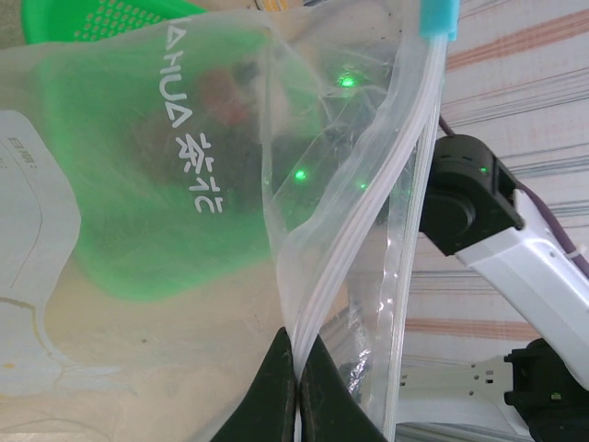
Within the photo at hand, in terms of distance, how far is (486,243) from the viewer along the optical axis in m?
0.261

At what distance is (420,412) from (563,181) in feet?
1.523

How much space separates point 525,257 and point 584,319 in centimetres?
6.8

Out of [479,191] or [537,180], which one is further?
[537,180]

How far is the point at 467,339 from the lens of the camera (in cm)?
73.2

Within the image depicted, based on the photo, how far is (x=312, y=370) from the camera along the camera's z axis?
2.73 inches

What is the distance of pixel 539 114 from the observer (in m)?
0.617

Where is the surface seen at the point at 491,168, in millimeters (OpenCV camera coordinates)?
(148, -37, 263)

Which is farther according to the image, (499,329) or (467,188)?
(499,329)

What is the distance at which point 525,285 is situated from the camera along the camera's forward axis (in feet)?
0.873

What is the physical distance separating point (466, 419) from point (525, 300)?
22.9 cm

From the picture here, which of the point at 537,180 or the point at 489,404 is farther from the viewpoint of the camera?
the point at 537,180

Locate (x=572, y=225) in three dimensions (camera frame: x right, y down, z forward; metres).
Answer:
(0.490, 0.011, 0.616)

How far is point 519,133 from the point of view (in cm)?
63.7

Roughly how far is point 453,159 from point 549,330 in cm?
15.7

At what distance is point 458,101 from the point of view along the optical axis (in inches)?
26.75

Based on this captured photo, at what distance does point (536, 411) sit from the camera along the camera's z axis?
330mm

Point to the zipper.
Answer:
[363, 216]
